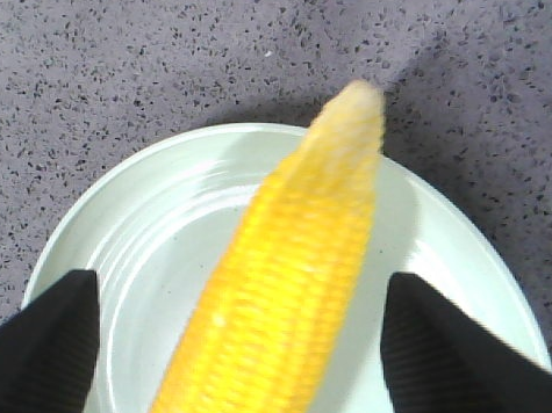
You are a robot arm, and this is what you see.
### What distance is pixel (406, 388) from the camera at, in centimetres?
10.9cm.

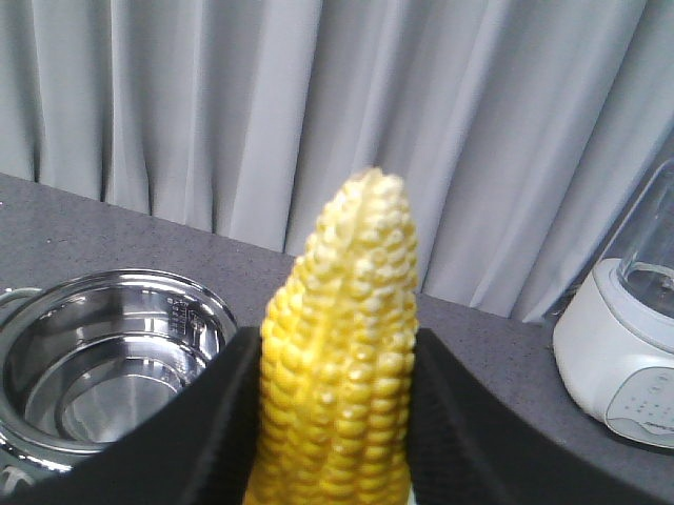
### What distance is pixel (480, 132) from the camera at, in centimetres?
74.7cm.

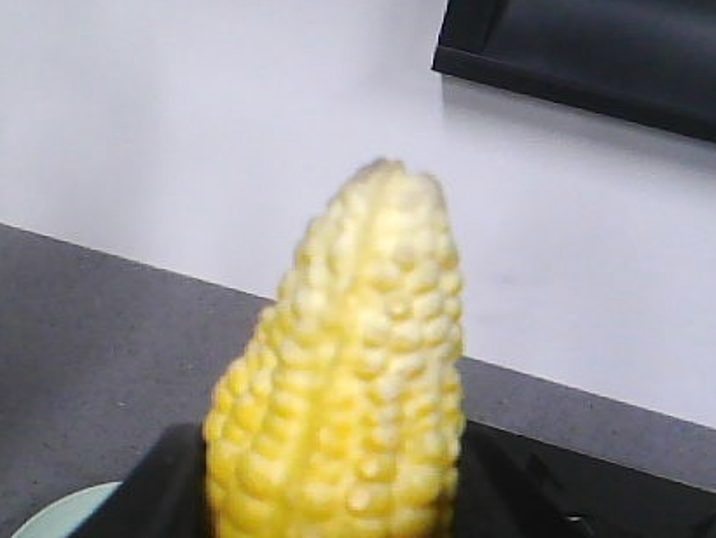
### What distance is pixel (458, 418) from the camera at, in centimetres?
11.4cm.

